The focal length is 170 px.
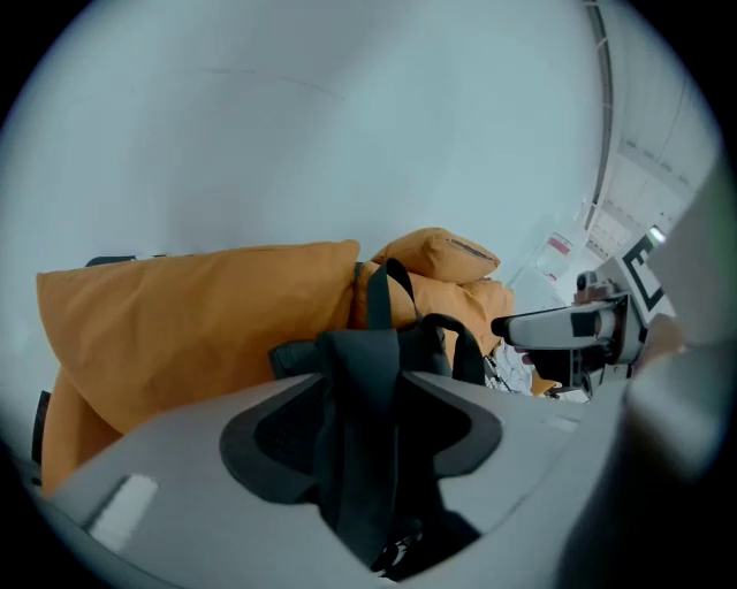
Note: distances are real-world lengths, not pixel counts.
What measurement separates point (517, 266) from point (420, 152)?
1268mm

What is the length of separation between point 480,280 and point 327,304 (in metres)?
0.497

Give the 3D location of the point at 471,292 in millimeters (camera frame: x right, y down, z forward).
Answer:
(285, 1, 432)

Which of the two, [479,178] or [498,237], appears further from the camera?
[498,237]

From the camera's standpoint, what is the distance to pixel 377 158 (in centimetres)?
28.0

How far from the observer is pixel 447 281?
384 millimetres

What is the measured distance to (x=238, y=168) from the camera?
198 millimetres

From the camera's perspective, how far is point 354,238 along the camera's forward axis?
378 millimetres

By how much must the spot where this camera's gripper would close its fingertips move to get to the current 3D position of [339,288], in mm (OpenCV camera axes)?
(-47, -59, 131)

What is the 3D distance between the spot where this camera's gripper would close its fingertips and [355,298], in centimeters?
16.3

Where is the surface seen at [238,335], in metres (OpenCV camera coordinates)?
(-0.148, 0.050, 0.172)

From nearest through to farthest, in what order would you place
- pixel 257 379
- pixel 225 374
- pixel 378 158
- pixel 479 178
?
pixel 225 374 → pixel 257 379 → pixel 378 158 → pixel 479 178

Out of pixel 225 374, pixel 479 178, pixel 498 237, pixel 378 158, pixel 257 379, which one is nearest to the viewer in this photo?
pixel 225 374

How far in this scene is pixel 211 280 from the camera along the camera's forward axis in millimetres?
163

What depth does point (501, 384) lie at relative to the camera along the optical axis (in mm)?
622

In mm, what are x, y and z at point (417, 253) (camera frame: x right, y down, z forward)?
(99, -76, 328)

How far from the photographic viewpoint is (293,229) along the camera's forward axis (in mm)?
305

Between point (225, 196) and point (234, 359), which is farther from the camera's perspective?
point (225, 196)

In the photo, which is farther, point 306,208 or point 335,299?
point 306,208

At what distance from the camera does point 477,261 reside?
39.1 centimetres

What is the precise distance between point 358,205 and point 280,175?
0.158 m

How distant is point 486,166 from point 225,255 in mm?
649

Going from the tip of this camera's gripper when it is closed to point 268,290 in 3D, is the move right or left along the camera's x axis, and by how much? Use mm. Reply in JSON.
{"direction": "left", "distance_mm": 125}

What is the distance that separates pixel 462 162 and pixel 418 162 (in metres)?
0.146

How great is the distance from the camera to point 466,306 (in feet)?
1.350

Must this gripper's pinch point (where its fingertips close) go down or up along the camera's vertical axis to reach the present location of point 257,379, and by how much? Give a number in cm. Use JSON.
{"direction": "down", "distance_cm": 5.9}

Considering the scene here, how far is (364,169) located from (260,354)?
0.348 m
